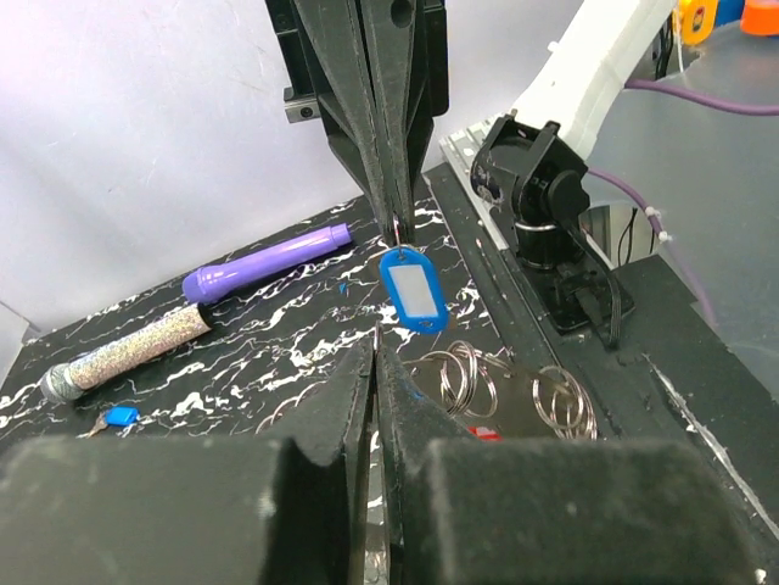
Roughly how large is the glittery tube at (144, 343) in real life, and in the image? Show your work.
Actual size: about 18.8 cm
Edge pixels: (70, 381), (201, 315)
Size in pixels = sqrt((201 - 70)^2 + (381 - 315)^2) = 147 px
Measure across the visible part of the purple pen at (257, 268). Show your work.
Actual size: about 23.3 cm
Edge pixels: (183, 292), (351, 238)
Size in pixels = sqrt((351 - 183)^2 + (292 - 238)^2) = 176 px
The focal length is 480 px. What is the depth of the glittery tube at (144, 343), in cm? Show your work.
Distance = focal length * actual size / size in pixels = 480 * 18.8 / 147 = 61.4 cm
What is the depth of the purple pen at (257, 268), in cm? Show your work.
Distance = focal length * actual size / size in pixels = 480 * 23.3 / 176 = 63.5 cm
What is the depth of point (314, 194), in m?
0.703
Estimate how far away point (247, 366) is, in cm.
54.7
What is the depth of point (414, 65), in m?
0.193
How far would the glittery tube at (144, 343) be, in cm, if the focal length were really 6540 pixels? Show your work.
Distance = focal length * actual size / size in pixels = 6540 * 18.8 / 147 = 836.4 cm
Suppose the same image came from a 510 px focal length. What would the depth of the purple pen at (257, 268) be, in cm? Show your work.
Distance = focal length * actual size / size in pixels = 510 * 23.3 / 176 = 67.5 cm
